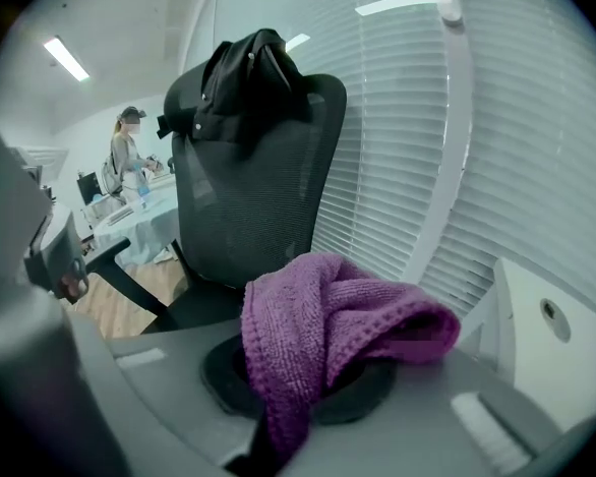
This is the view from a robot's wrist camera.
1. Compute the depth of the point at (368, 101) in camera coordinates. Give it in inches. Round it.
9 in
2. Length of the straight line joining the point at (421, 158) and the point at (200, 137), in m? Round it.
0.42 m
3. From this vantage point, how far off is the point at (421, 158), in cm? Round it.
20 cm
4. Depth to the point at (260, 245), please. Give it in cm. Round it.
34 cm
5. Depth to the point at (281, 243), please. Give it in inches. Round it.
13 in
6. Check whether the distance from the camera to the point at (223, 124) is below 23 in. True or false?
true
